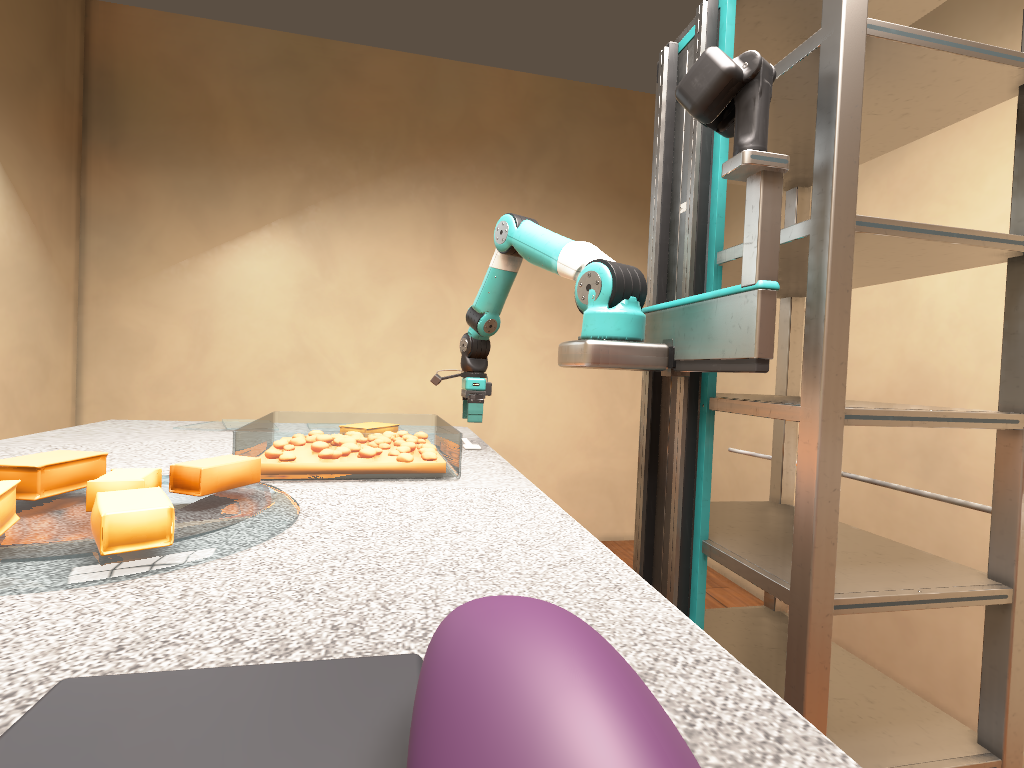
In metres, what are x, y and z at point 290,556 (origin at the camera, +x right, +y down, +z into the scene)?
(-0.241, 0.188, 0.572)

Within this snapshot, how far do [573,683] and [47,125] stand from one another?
2993 millimetres

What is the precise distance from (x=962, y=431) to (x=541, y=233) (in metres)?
1.35

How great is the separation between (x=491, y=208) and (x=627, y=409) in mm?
1343

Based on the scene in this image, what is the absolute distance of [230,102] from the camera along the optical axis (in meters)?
2.52

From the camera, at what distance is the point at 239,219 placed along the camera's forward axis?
8.336 ft

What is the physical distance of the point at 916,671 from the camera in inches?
62.88

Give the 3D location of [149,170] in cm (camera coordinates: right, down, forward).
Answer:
(-169.4, -99.8, 245.3)

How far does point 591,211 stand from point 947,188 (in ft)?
5.41

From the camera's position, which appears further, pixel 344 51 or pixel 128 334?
pixel 344 51

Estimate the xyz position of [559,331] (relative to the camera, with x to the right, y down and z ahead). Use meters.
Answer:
(0.263, -0.290, 2.901)

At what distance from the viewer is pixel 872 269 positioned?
36.24 inches

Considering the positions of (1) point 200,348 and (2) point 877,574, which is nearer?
(2) point 877,574

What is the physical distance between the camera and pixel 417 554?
59.5cm

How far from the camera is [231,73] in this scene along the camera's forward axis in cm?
251.3

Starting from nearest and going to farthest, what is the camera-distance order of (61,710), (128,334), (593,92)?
(61,710), (128,334), (593,92)

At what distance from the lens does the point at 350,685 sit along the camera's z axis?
1.055ft

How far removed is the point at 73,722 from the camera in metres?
0.28

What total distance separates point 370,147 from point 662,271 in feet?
6.91

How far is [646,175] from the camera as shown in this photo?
9.781 ft

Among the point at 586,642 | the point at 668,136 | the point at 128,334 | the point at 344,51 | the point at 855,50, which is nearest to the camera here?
the point at 586,642

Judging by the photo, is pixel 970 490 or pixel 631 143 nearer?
pixel 970 490

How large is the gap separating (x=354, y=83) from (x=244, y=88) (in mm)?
516
